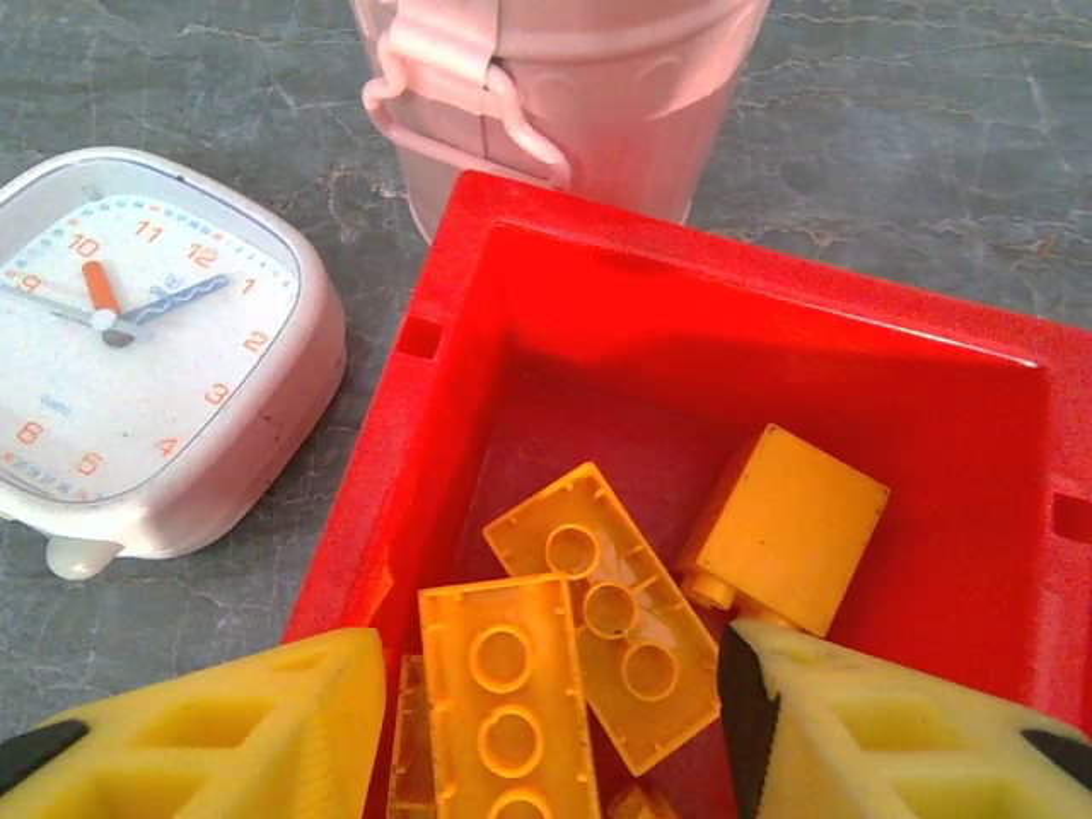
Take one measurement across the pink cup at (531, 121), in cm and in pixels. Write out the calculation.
Physical size: about 7.9 cm
Opposite edges: (371, 121), (722, 121)
Size in the image = 722 - 371 = 351 px
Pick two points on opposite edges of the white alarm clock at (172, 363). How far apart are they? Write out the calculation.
Physical size: about 9.9 cm
Opposite edges: (172, 164), (172, 557)
Size in the image = 557 - 164 = 393 px
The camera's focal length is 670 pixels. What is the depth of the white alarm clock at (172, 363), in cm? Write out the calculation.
Depth = focal length * physical size / size in the image = 670 * 9.9 / 393 = 16.9 cm
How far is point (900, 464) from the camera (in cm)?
15.2
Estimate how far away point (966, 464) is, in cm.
13.1
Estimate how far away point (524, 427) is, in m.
0.187
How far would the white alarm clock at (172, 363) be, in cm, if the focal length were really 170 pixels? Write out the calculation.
Depth = focal length * physical size / size in the image = 170 * 9.9 / 393 = 4.3 cm
